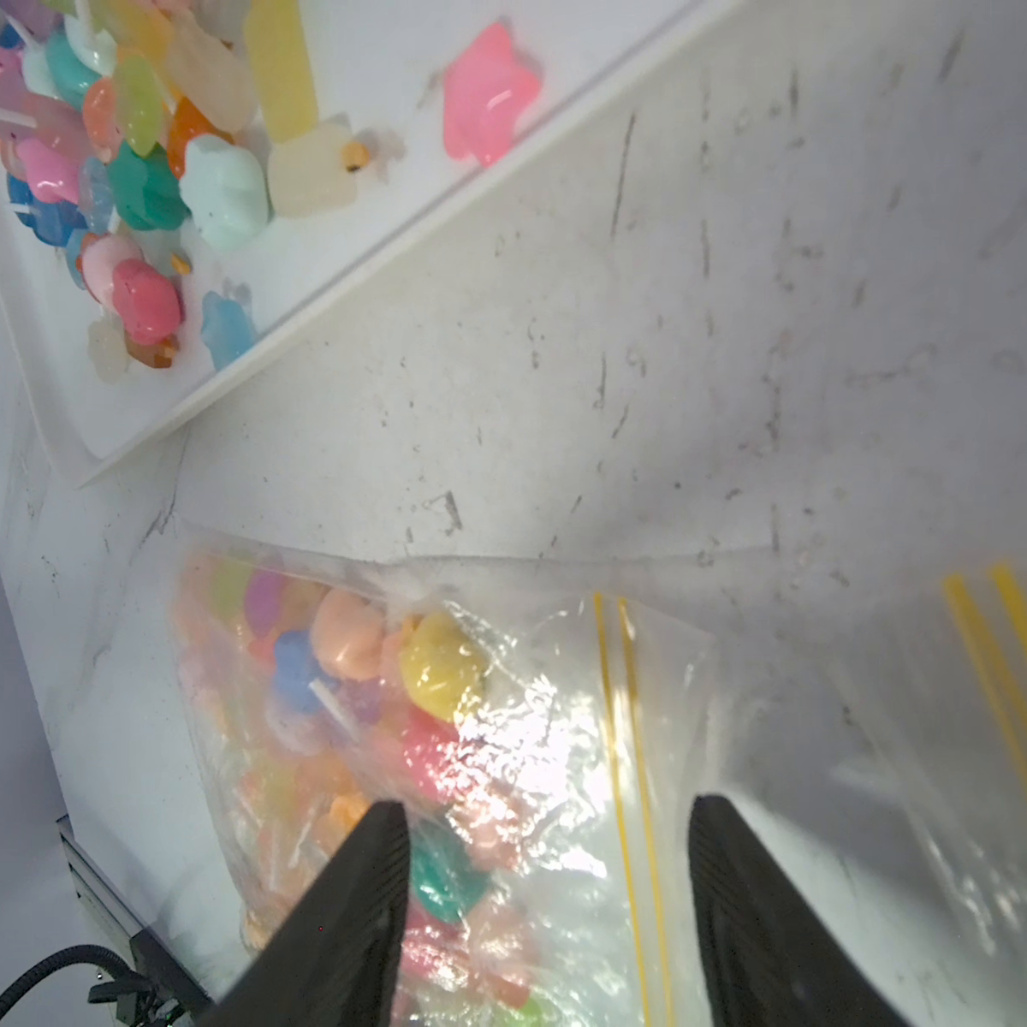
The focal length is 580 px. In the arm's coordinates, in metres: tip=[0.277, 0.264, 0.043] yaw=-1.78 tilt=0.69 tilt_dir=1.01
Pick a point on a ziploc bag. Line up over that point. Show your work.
Ziploc bag: pixel (497, 703)
Going straight down, the gripper lands at: (627, 744)
Gap right in the picture ≈ -0.034 m
Gap up in the picture ≈ -0.003 m
Picture right, in the arm's axes = (cos(yaw), sin(yaw)) = (cos(-1.78), sin(-1.78)) = (-0.208, -0.978)
Picture up, in the arm's axes = (-sin(yaw), cos(yaw)) = (0.978, -0.208)
Move = gap right * picture right + gap up * picture up = -0.034 * (-0.208, -0.978) + (-0.003) * (0.978, -0.208) = (0.004, 0.034) m
Target = tip + move = (0.277, 0.264) + (0.004, 0.034) = (0.281, 0.298) m
Distance to move = sqrt(0.004^2 + 0.034^2) = 0.034 m
Already lined up (within 0.02 m)? 0.034 >= 0.02, so no
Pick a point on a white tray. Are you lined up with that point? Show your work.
White tray: pixel (377, 44)
Going straight down, the gripper lands at: (627, 744)
Gap right in the picture ≈ -0.059 m
Gap up in the picture ≈ 0.127 m
Picture right, in the arm's axes = (cos(yaw), sin(yaw)) = (cos(-1.78), sin(-1.78)) = (-0.208, -0.978)
Picture up, in the arm's axes = (-sin(yaw), cos(yaw)) = (0.978, -0.208)
Move = gap right * picture right + gap up * picture up = -0.059 * (-0.208, -0.978) + 0.127 * (0.978, -0.208) = (0.136, 0.031) m
Target = tip + move = (0.277, 0.264) + (0.136, 0.031) = (0.413, 0.295) m
Distance to move = sqrt(0.136^2 + 0.031^2) = 0.139 m
Lined up (within 0.02 m)? 0.139 >= 0.02, so no
